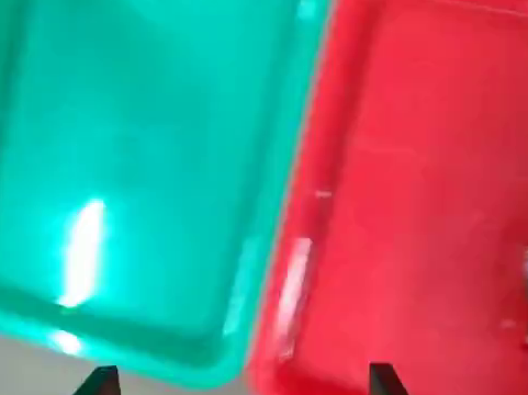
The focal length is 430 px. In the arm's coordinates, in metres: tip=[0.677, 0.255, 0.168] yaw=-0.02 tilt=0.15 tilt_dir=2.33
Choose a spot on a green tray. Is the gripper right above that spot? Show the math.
Green tray: at (120, 125)
Spot straight below the gripper: (280, 296)
Gap right in the picture ~ -0.125 m
Gap up in the picture ~ 0.126 m
Picture right, in the arm's axes = (cos(yaw), sin(yaw)) = (cos(-0.02), sin(-0.02)) = (1.000, -0.020)
Picture up, in the arm's axes = (-sin(yaw), cos(yaw)) = (0.020, 1.000)
Move = gap right * picture right + gap up * picture up = -0.125 * (1.000, -0.020) + 0.126 * (0.020, 1.000) = (-0.122, 0.129) m
Goal = tip + move = (0.677, 0.255) + (-0.122, 0.129) = (0.555, 0.384) m
Length of the move = sqrt((-0.122)**2 + 0.129**2) = 0.178 m
Lined up (within 0.02 m)? 0.178 >= 0.02, so no
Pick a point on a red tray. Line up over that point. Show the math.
Red tray: at (461, 147)
Spot straight below the gripper: (280, 296)
Gap right in the picture ~ 0.127 m
Gap up in the picture ~ 0.102 m
Picture right, in the arm's axes = (cos(yaw), sin(yaw)) = (cos(-0.02), sin(-0.02)) = (1.000, -0.020)
Picture up, in the arm's axes = (-sin(yaw), cos(yaw)) = (0.020, 1.000)
Move = gap right * picture right + gap up * picture up = 0.127 * (1.000, -0.020) + 0.102 * (0.020, 1.000) = (0.129, 0.099) m
Goal = tip + move = (0.677, 0.255) + (0.129, 0.099) = (0.806, 0.354) m
Length of the move = sqrt(0.129**2 + 0.099**2) = 0.163 m
Lined up before the move (within 0.02 m)? 0.163 >= 0.02, so no
